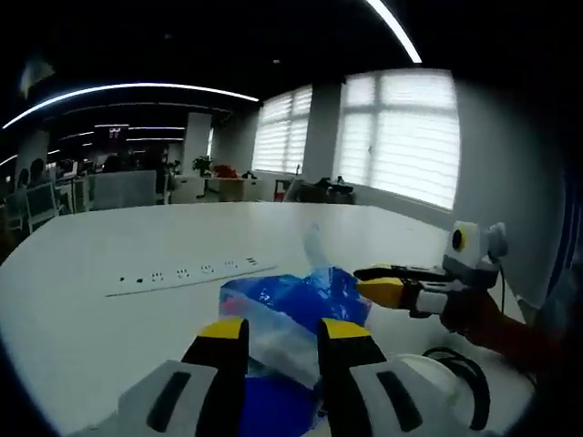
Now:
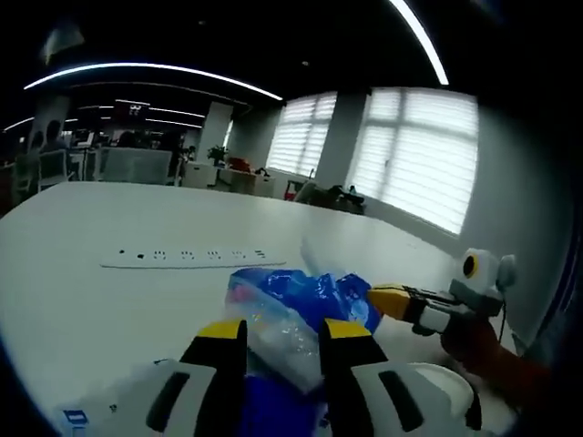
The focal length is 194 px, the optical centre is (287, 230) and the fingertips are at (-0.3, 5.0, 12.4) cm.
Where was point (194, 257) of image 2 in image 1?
[189, 274]
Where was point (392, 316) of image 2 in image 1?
[387, 306]
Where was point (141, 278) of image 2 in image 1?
[142, 301]
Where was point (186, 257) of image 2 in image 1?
[181, 275]
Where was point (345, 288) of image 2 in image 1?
[336, 284]
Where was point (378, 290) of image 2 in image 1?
[368, 282]
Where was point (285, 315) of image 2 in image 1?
[277, 320]
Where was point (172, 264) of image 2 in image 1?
[169, 284]
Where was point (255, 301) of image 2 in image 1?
[246, 311]
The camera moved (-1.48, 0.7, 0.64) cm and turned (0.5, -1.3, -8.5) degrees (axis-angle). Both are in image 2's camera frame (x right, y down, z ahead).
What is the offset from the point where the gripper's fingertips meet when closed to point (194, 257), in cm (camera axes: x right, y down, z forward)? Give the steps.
Match in image 1: (189, 274)
Lens distortion: too large to triangulate
Depth by eye ≈ 26.7 cm
Right of the camera ≈ -14.1 cm
Down from the camera ≈ 4.1 cm
Offset = (right, down, depth) - fingertips = (-14.1, 4.1, 26.7) - (-0.3, 5.0, 12.4) = (-13.8, -0.9, 14.3) cm
Is that point where the fingertips would close? no
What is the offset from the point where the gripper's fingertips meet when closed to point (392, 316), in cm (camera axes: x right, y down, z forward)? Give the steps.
Match in image 1: (387, 306)
Lens distortion: too large to triangulate
Depth by eye ≈ 16.3 cm
Right of the camera ≈ 10.7 cm
Down from the camera ≈ 8.8 cm
Offset = (right, down, depth) - fingertips = (10.7, 8.8, 16.3) - (-0.3, 5.0, 12.4) = (11.0, 3.8, 3.9) cm
Is that point where the fingertips would close? no
